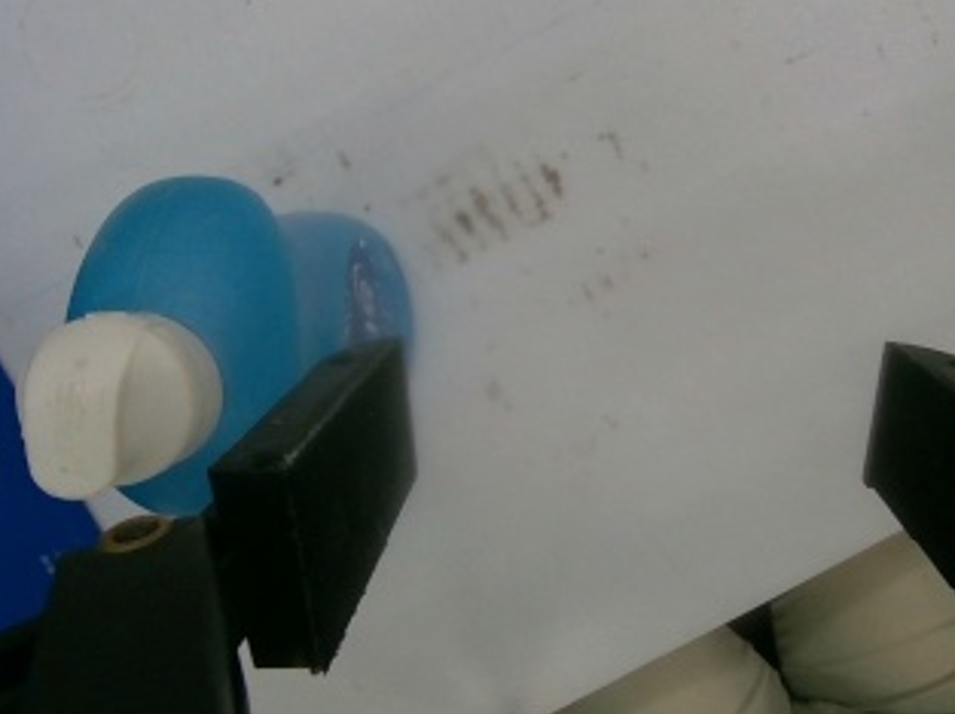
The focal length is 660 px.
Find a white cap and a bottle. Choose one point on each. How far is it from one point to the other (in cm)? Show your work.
White cap: at (120, 395), depth ≈ 11.8 cm
Bottle: at (227, 291), depth ≈ 14.8 cm
Difference across the image ≈ 2.2 cm
Depth difference = 14.8 − 11.8 = 3.0 cm
Distance = √(difference across the image² + depth difference²) = √(2.2² + 3.0²) = 3.7 cm
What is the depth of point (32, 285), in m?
0.297
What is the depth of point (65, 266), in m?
0.297
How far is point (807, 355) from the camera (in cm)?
32.5
